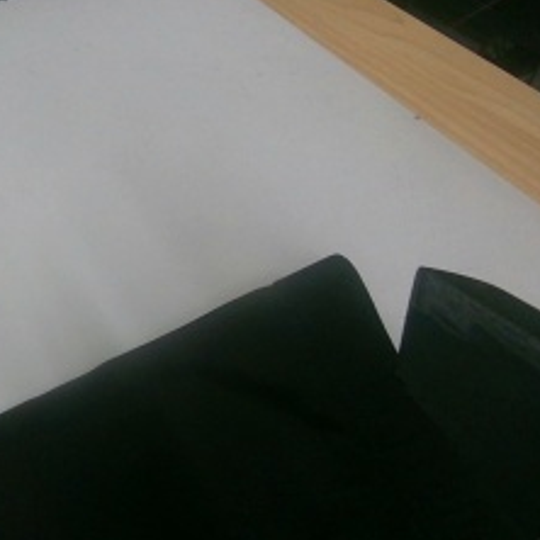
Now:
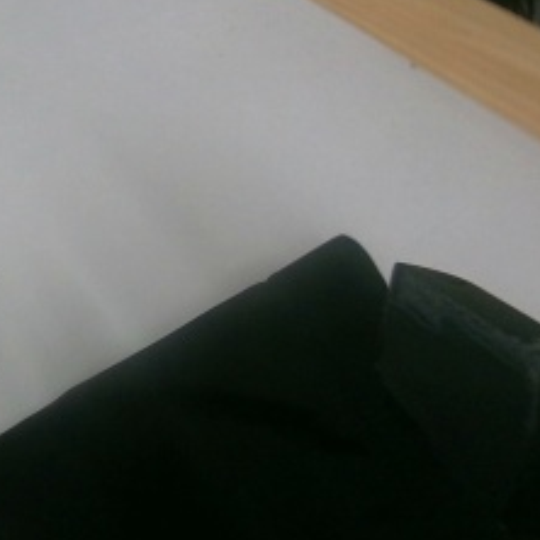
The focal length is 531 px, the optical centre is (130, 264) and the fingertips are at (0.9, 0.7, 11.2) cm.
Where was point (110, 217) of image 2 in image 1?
[125, 229]
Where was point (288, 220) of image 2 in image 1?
[289, 239]
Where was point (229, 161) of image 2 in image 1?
[241, 187]
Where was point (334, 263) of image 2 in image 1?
[328, 279]
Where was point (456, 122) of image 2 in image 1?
[450, 169]
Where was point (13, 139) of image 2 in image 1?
[57, 157]
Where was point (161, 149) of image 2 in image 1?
[180, 173]
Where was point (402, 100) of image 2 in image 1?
[404, 147]
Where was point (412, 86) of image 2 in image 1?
[415, 135]
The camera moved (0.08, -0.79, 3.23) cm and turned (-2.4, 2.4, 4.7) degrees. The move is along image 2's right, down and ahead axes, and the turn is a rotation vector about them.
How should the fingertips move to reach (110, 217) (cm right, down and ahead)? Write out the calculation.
In image 1: (125, 229)
Lens distortion: too large to triangulate
Estimated depth ≈ 17.6 cm
Right of the camera = (x - centre x) · depth / focal length = (110 - 130) · 17.6 / 531 = -0.7 cm
Down from the camera = (y - centre y) · depth / focal length = (217 - 264) · 17.6 / 531 = -1.6 cm
From the fingertips = (right, down, depth) - fingertips = (-0.7, -1.6, 17.6) - (0.9, 0.7, 11.2) = (-1.6, -2.3, 6.4) cm
Between the fingers? no
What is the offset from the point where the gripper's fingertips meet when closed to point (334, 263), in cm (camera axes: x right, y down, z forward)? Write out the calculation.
In image 1: (328, 279)
Lens distortion: small
Corrected for the turn = (328, 279) rotated by (2.4, -2.4, -4.7) degrees = (303, 242)
Shift in x = 303 - 334 = -31 px
Pixels from centre = 303 - 130 = 173 px
Depth = (focal length · move right - pixels from centre · move ahead) / shift = (531 · 0.08 - 173 · 3.23) / (-31) = (42.48 - 558.79) / (-31) = -516.31 / (-31) = 16.7 cm
Right of the camera = (x - centre x) · depth / focal length = (334 - 130) · 16.7 / 531 = 6.4 cm
Down from the camera = (y - centre y) · depth / focal length = (263 - 264) · 16.7 / 531 = 0.0 cm
From the fingertips = (right, down, depth) - fingertips = (6.4, 0.0, 16.7) - (0.9, 0.7, 11.2) = (5.5, -0.7, 5.5) cm
Between the fingers? no
